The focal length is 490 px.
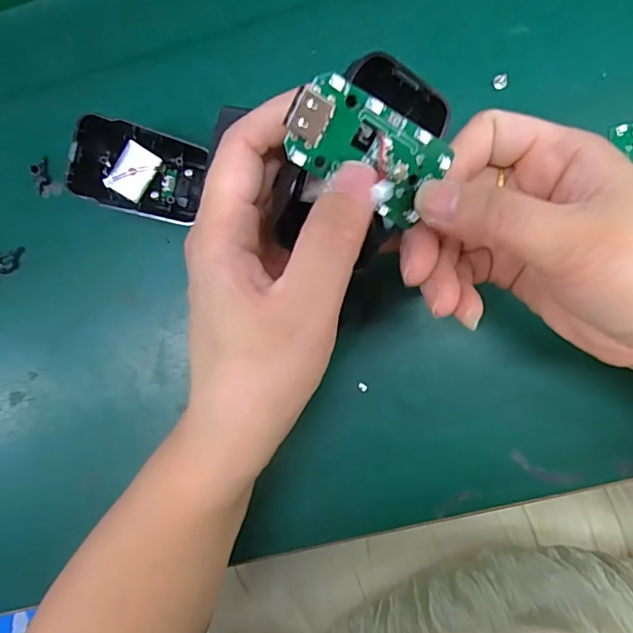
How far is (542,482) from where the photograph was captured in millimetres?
267

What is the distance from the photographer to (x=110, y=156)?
0.258 m

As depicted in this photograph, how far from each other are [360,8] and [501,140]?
0.144m

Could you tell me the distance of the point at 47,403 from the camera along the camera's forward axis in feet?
0.956

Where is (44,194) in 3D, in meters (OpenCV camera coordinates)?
(-0.160, -0.072, 0.289)

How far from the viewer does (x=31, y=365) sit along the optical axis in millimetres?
293

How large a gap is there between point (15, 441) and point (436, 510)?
0.250 m

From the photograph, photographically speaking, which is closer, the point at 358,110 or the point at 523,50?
the point at 358,110

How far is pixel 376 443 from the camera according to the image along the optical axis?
276 mm

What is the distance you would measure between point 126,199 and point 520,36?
229mm

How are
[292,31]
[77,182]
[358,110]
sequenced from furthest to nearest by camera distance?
[292,31], [77,182], [358,110]

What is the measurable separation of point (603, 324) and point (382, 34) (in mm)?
197

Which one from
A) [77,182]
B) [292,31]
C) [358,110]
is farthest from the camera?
[292,31]

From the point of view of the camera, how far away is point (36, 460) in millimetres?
294

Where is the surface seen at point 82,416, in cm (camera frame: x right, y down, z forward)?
(-13.9, 5.9, 29.2)

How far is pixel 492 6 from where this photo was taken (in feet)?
0.869

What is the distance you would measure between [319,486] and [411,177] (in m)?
0.179

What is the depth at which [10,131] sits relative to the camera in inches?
11.34

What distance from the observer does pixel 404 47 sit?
0.876 ft

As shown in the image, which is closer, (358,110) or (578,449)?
(358,110)

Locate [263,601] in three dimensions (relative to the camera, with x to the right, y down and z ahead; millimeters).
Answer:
(-33, 179, 308)
